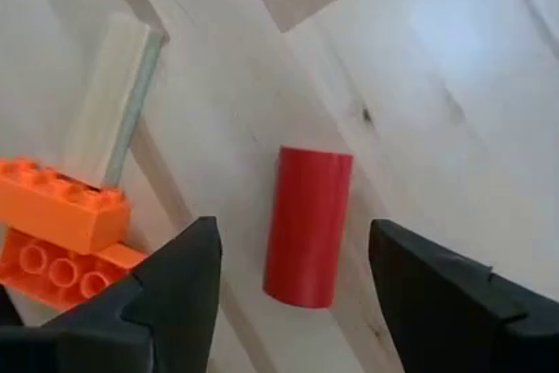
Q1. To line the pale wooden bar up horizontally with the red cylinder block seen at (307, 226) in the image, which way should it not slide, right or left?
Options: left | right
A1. left

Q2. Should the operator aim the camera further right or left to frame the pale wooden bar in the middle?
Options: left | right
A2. left

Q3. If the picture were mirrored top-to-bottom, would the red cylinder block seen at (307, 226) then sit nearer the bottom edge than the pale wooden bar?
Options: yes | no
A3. no

